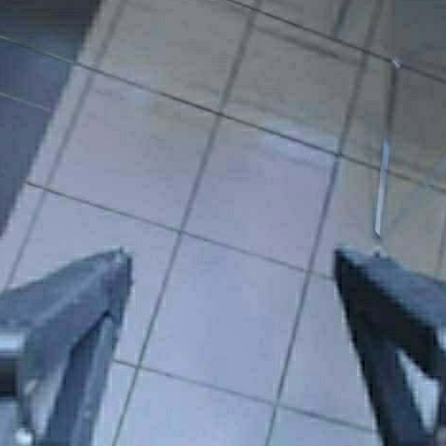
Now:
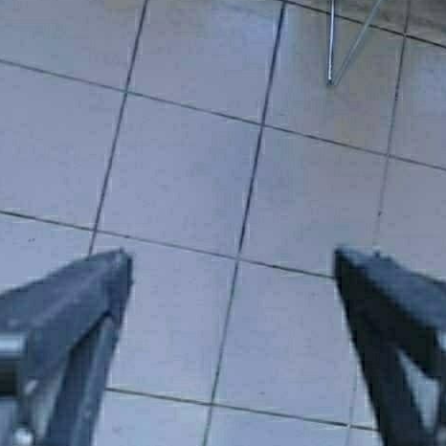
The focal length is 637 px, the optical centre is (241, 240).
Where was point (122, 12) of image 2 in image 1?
[182, 160]
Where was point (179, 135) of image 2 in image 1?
[228, 281]
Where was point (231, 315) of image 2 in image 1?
out of view
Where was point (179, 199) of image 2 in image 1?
[223, 345]
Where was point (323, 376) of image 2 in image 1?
out of view
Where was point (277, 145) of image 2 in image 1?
[322, 296]
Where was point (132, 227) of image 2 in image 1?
[175, 371]
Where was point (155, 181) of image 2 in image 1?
[201, 326]
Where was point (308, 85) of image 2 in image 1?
[356, 238]
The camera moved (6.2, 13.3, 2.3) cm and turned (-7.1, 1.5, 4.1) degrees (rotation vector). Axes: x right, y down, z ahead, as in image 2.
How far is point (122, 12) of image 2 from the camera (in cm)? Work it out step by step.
In image 1: (182, 160)
Lens distortion: small
With the camera's turn undone = (182, 160) rotated by (7.1, -1.5, -4.1) degrees = (155, 83)
Disparity in y = 83 - 12 = 71 px
Pixels from centre = 83 - 240 = -157 px
Depth = (focal length · move down - pixels from centre · move ahead) / disparity = (637 · 13.3 - (-157) · 2.3) / 71 = (8472.1 - (-361.1)) / 71 = 8833.2 / 71 = 124.4 cm
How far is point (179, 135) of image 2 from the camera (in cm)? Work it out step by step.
In image 1: (228, 281)
Lens distortion: small
With the camera's turn undone = (228, 281) rotated by (7.1, -1.5, -4.1) degrees = (211, 203)
Disparity in y = 203 - 135 = 68 px
Pixels from centre = 203 - 240 = -37 px
Depth = (focal length · move down - pixels from centre · move ahead) / disparity = (637 · 13.3 - (-37) · 2.3) / 68 = (8472.1 - (-85.1)) / 68 = 8557.2 / 68 = 125.8 cm
